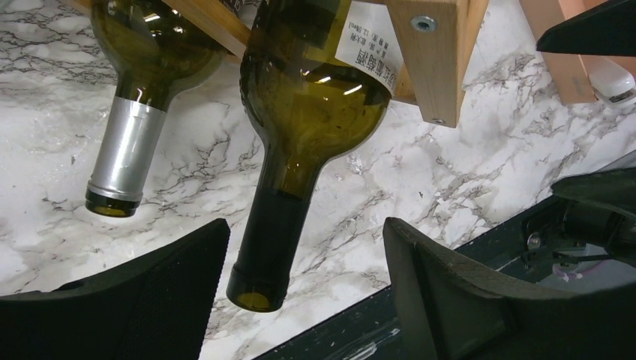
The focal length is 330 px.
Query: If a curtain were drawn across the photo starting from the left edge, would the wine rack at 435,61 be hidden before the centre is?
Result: No
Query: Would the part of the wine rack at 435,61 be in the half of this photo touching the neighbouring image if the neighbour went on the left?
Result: No
